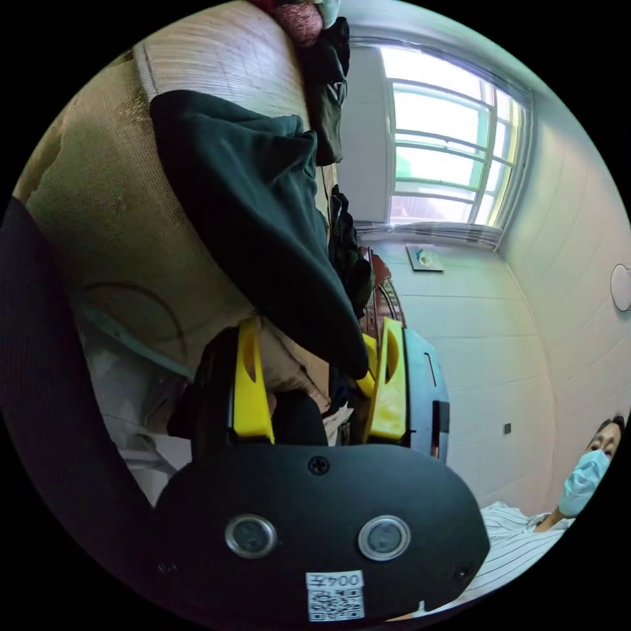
**Question:** Is the wooden headboard located at (384,296) more distant from the camera than 3.7 m? (Y/N)
**Answer:** N.

**Question:** how far between the wooden headboard located at (384,296) and the point at (477,253)
Give it in meters. Roughly is fine.
**Answer:** 1.9

**Question:** From the camera, how far is the point at (474,371) in meters? Roughly is fine.
**Answer:** 1.4

**Question:** Quick one: the point at (468,410) nearer the lens than the point at (389,267)? (Y/N)
**Answer:** Y.

